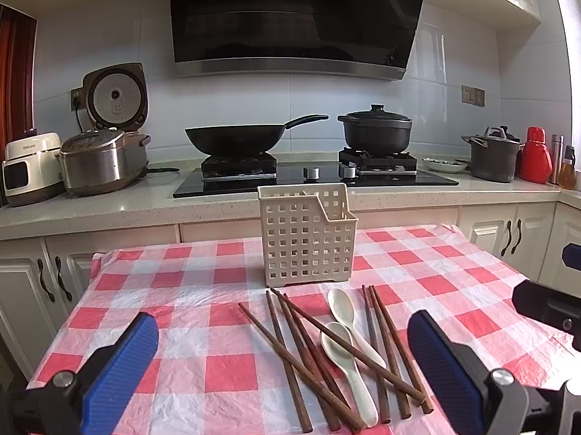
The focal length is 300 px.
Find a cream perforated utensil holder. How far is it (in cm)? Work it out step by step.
Position in the image: (307, 241)
Edges: (305, 185), (313, 283)
Size in pixels = sqrt((313 - 305)**2 + (283 - 185)**2) = 98 px
Physical size ~ 16.3 cm
Distance from the camera = focal length * physical size / size in pixels = 300 * 16.3 / 98 = 49.9 cm
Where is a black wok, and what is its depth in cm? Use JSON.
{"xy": [236, 141], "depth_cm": 79.2}
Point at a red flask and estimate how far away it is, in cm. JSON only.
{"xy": [536, 156], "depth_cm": 89.0}
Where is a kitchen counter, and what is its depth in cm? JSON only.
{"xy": [88, 212], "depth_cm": 60.8}
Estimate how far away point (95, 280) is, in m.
0.485
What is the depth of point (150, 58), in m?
0.977
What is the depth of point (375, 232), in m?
0.698
